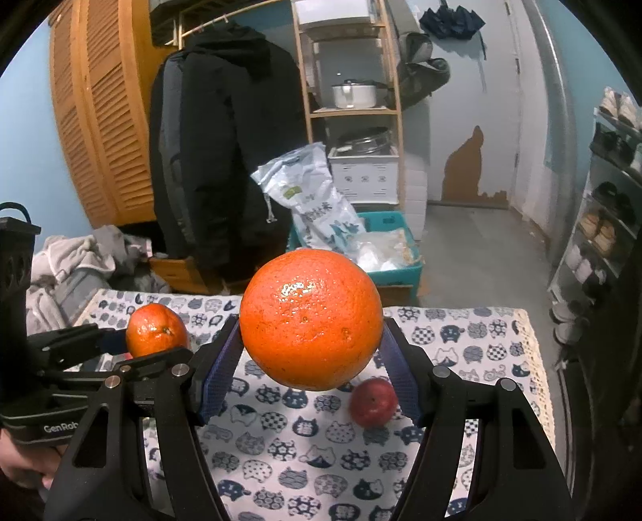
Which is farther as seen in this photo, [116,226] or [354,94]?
[116,226]

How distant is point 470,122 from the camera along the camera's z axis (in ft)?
3.702

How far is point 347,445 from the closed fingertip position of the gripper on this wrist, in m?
0.275

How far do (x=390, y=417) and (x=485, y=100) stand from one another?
5.608ft

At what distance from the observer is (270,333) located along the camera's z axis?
9.3cm

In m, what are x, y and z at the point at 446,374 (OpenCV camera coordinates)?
(0.046, 0.039, 0.068)

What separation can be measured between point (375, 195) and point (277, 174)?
0.341 meters

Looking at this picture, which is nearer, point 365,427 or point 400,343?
point 400,343

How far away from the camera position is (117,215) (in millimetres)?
881

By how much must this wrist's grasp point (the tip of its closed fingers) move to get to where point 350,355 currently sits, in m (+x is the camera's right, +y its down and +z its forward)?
(0.014, 0.001, -0.039)

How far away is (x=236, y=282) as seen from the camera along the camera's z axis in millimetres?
1031

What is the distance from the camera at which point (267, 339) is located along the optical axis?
0.304 ft

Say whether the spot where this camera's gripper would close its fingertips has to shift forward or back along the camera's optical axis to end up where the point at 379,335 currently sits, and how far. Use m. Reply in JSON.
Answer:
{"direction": "back", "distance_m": 0.030}

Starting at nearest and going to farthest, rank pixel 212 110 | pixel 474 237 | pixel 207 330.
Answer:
pixel 207 330 < pixel 212 110 < pixel 474 237

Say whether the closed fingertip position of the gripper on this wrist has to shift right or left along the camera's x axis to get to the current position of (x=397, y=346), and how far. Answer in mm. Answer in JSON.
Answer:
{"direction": "right", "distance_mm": 33}

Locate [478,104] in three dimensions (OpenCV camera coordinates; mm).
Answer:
(1033, -956, 1036)

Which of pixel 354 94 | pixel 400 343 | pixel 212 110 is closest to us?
pixel 400 343

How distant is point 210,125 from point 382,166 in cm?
51.3

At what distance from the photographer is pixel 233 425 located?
304 mm

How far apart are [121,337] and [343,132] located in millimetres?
1025

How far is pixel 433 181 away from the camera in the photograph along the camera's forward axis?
144.4 cm

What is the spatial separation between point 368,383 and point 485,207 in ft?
5.650

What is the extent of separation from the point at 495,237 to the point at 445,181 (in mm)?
511

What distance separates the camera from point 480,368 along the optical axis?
31.4 cm

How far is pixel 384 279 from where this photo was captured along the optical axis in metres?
0.574

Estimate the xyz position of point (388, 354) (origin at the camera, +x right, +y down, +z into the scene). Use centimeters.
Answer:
(3.3, 3.9, 9.4)

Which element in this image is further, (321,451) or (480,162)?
(480,162)
